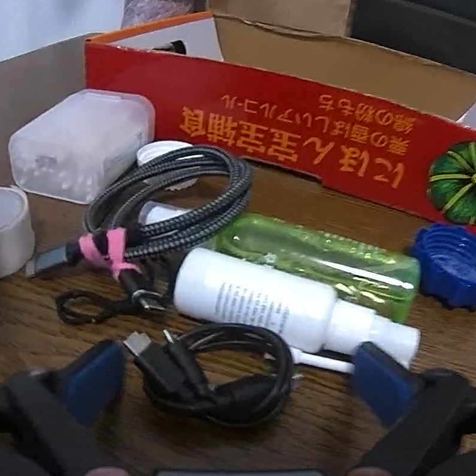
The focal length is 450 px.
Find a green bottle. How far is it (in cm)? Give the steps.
Location: (318, 257)
Edge pixels: (234, 222), (416, 294)
Size in the image = √((416 - 234)² + (294 - 222)²) = 196 px
True size ≈ 8.6 cm
Depth = focal length × true size / size in the image = 450 × 8.6 / 196 = 19.7 cm
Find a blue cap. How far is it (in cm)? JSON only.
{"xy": [459, 257], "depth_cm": 22.1}
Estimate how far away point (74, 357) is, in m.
0.166
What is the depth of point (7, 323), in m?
0.173
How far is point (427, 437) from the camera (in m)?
0.067
